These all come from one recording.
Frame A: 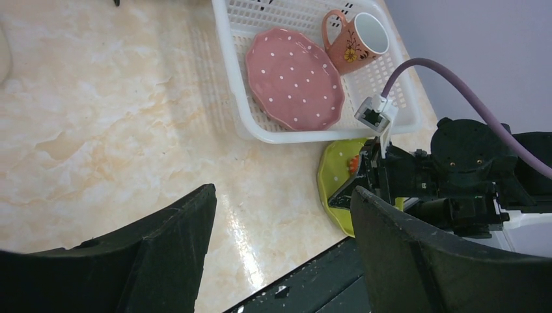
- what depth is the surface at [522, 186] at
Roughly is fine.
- 11 inches.
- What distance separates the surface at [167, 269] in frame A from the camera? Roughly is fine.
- 4 inches.
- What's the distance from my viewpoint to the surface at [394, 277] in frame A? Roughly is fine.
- 3 inches.
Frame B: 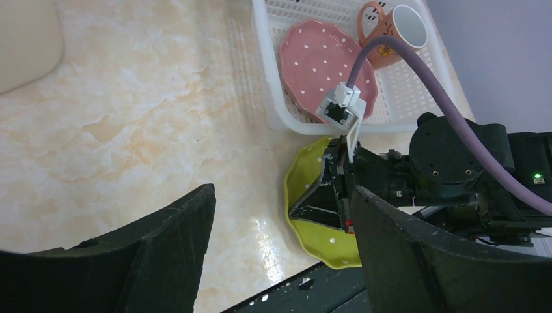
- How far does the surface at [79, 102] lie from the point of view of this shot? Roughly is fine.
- 13 inches.
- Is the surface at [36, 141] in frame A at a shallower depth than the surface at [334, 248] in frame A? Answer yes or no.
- Yes.
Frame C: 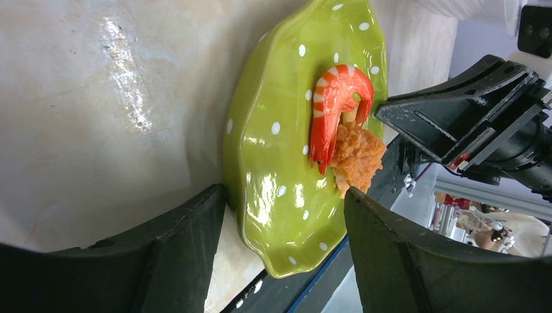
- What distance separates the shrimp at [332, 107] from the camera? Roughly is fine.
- 7 inches.
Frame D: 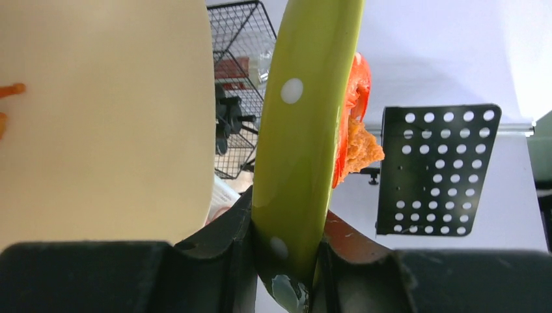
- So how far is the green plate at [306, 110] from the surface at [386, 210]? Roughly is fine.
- 32 inches.
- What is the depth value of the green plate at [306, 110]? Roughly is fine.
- 3 inches.
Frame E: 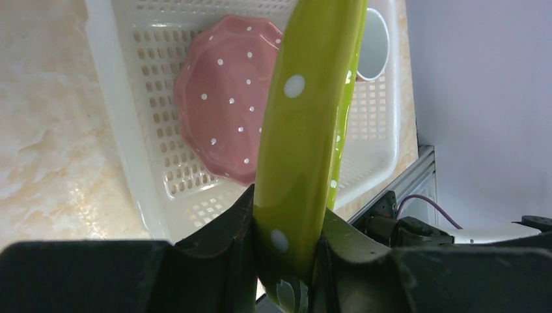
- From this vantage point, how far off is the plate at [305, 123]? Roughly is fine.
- 3 inches.
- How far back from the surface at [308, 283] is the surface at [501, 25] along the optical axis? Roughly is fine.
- 17 inches.
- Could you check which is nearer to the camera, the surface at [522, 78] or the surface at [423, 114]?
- The surface at [522, 78].
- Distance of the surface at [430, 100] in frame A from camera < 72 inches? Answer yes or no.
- Yes.
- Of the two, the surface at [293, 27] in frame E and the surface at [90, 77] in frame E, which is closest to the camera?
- The surface at [293, 27] in frame E.
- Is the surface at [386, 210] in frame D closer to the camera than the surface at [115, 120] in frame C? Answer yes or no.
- No.
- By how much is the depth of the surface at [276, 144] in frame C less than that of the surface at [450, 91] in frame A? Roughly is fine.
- 22 inches.
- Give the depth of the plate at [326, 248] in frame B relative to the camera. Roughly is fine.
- 16 inches.
